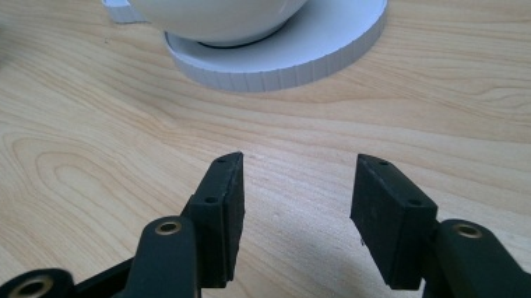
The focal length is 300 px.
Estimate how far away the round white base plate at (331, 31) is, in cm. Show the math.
Actual size ≈ 13.7 cm
Edges: (182, 70), (383, 25)
Size in pixels = √((383 - 182)² + (70 - 25)²) = 206 px
Distance from the camera = focal length · actual size / size in pixels = 300 · 13.7 / 206 = 20.0 cm
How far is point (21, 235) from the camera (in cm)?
15.7
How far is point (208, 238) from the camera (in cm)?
7.7
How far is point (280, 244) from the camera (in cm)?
13.4
